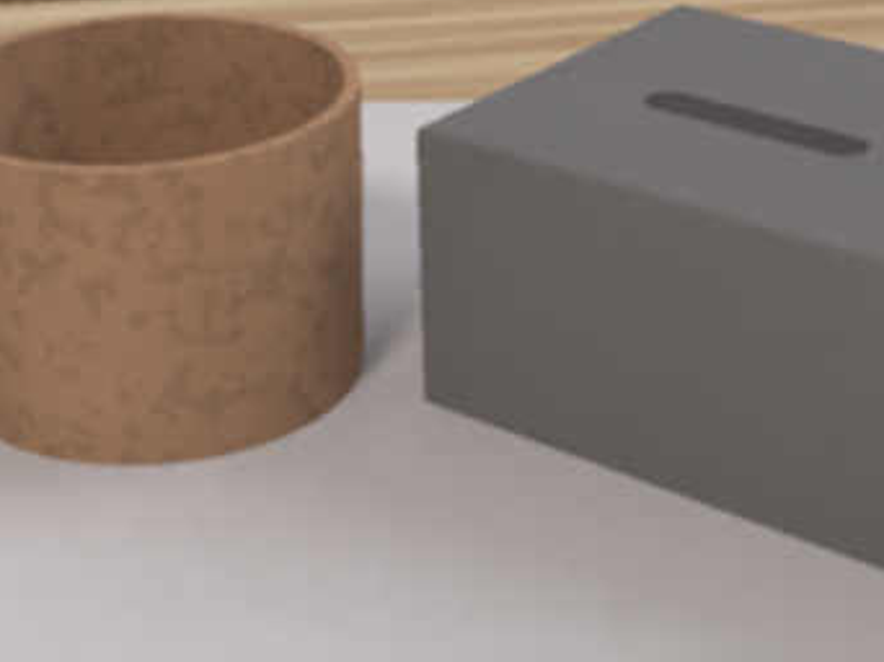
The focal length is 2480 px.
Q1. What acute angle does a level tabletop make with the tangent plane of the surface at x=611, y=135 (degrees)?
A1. approx. 0°

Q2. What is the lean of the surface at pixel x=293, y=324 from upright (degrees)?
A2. approx. 2°

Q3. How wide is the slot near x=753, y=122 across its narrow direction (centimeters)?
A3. approx. 0.6 cm

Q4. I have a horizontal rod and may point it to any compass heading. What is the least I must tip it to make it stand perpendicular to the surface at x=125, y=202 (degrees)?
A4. approx. 1°

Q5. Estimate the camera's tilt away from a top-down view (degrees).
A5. approx. 63°

